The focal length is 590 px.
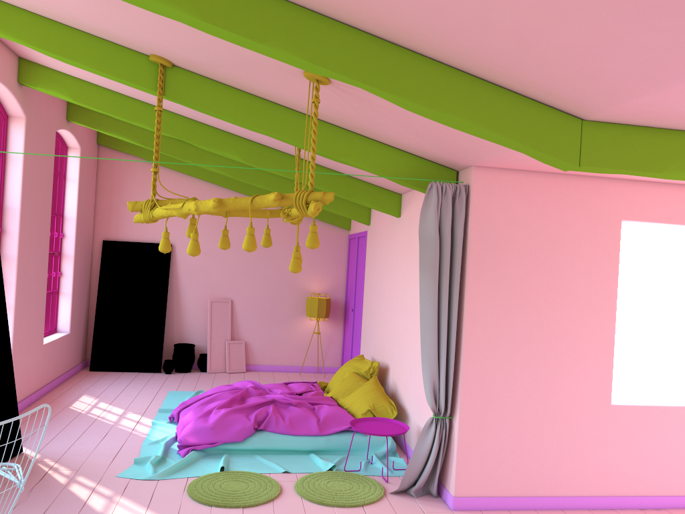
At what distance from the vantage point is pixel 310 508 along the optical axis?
492 cm

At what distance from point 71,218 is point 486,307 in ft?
22.7

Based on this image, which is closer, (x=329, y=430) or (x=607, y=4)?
(x=607, y=4)

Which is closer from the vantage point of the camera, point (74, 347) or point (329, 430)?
point (329, 430)

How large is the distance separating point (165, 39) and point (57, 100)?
4475mm

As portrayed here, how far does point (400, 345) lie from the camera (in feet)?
23.0

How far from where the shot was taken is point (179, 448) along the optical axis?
6094mm

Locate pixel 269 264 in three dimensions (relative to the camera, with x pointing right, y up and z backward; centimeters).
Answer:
(-132, 0, -1076)

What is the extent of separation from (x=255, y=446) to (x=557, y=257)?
354 centimetres

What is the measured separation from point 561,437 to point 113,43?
16.6 ft

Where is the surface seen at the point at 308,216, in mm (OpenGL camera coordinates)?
(-235, 329, -4121)

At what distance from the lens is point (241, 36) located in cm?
306

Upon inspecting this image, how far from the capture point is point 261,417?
6323 mm

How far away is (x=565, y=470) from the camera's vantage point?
520cm

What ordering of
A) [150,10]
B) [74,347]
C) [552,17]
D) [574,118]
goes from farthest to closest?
1. [74,347]
2. [574,118]
3. [150,10]
4. [552,17]

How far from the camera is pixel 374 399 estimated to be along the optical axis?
6.69 m

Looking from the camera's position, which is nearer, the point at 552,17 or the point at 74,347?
the point at 552,17

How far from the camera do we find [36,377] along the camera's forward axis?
7817 mm

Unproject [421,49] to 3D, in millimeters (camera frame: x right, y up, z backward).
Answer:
(421, 1140, -3153)

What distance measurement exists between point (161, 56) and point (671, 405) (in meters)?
5.39

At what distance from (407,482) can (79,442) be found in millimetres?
3486

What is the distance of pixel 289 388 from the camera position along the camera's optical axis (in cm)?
775

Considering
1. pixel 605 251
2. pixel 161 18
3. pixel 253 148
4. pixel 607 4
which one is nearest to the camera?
pixel 607 4
